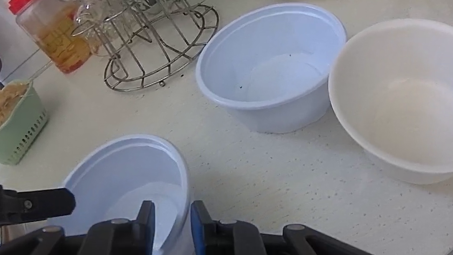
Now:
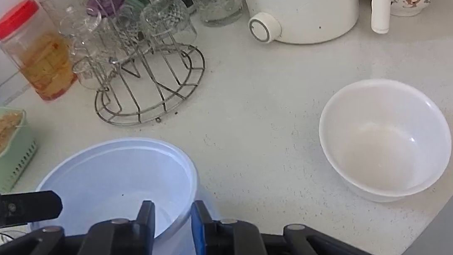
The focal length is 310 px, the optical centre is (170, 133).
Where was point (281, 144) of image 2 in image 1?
hidden
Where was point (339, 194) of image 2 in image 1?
[362, 169]
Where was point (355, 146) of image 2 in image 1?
[387, 108]
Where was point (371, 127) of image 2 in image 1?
[407, 83]
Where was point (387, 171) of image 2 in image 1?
[428, 142]
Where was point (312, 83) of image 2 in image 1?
hidden
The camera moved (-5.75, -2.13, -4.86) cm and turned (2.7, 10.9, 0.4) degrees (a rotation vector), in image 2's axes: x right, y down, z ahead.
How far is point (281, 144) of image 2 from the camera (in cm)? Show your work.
Same point in image 1: hidden, so can't triangulate
Depth ≈ 28.9 cm
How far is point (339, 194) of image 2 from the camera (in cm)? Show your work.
Same point in image 1: (362, 169)
Lens distortion: too large to triangulate
Depth ≈ 23.2 cm
